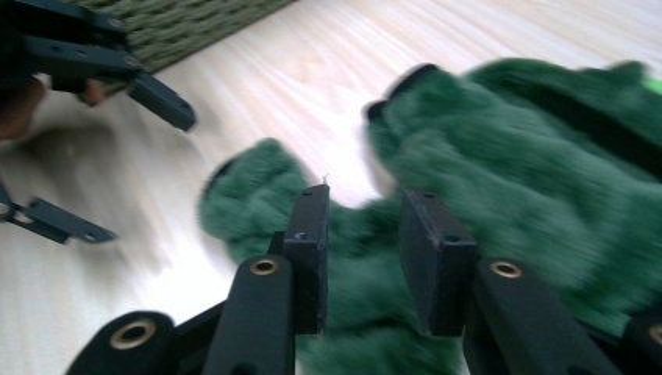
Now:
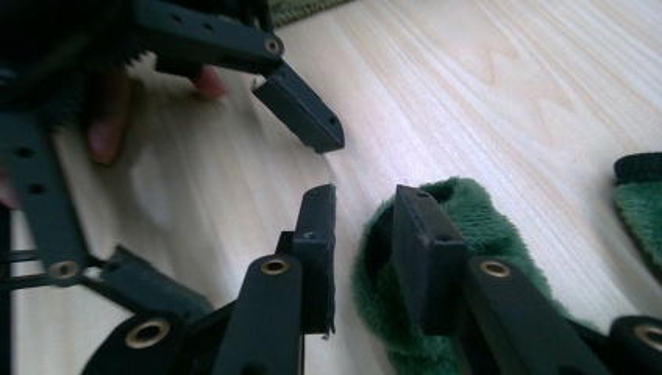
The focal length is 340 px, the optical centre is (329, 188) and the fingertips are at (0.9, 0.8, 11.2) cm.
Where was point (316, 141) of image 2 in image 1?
[177, 121]
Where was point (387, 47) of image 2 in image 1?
[237, 69]
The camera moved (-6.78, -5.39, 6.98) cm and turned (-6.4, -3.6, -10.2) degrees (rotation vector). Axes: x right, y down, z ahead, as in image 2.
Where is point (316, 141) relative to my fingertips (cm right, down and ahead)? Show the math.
Match in image 1: (177, 121)
Lens distortion: small
With the camera's turn undone = (177, 121) rotated by (6.4, 3.6, 10.2) degrees = (215, 58)
Parallax in x = 215 - 316 = -101 px
Pixels from centre = 215 - 329 = -114 px
Depth = (focal length * move right - pixels from centre * move ahead) / parallax = (340 * (-6.78) - (-114) * 6.98) / (-101) = (-2305.2 - (-795.72)) / (-101) = -1509.48 / (-101) = 14.9 cm
Right of the camera = (x - centre x) * depth / focal length = (316 - 329) * 14.9 / 340 = -0.6 cm
Down from the camera = (y - centre y) * depth / focal length = (141 - 188) * 14.9 / 340 = -2.1 cm
Offset = (right, down, depth) - fingertips = (-0.6, -2.1, 14.9) - (0.9, 0.8, 11.2) = (-1.5, -2.9, 3.7) cm
Between the fingers? no
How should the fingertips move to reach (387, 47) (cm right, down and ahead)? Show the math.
Match in image 1: (237, 69)
Lens distortion: small
With the camera's turn undone = (237, 69) rotated by (6.4, 3.6, 10.2) degrees = (282, 13)
Parallax in x = 282 - 387 = -105 px
Pixels from centre = 282 - 329 = -47 px
Depth = (focal length * move right - pixels from centre * move ahead) / parallax = (340 * (-6.78) - (-47) * 6.98) / (-105) = (-2305.2 - (-328.06)) / (-105) = -1977.14 / (-105) = 18.8 cm
Right of the camera = (x - centre x) * depth / focal length = (387 - 329) * 18.8 / 340 = 3.2 cm
Down from the camera = (y - centre y) * depth / focal length = (47 - 188) * 18.8 / 340 = -7.8 cm
Offset = (right, down, depth) - fingertips = (3.2, -7.8, 18.8) - (0.9, 0.8, 11.2) = (2.3, -8.6, 7.6) cm
Between the fingers? no
